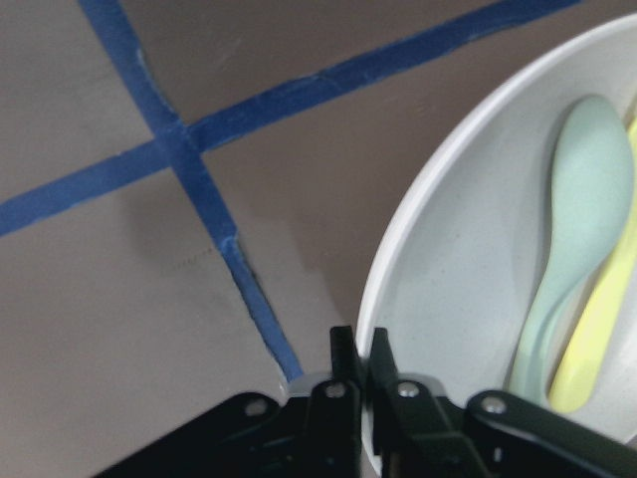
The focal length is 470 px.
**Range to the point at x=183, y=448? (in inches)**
Maybe 3.6 inches.

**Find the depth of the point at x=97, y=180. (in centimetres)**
I'd estimate 14.7 centimetres.

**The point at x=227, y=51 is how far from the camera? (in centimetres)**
The point at x=227, y=51 sits about 13.9 centimetres away.

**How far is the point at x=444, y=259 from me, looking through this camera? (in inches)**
6.2 inches or so.

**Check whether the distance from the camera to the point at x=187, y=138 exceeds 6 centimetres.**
yes

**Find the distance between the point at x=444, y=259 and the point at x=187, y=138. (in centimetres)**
Approximately 9.3 centimetres.

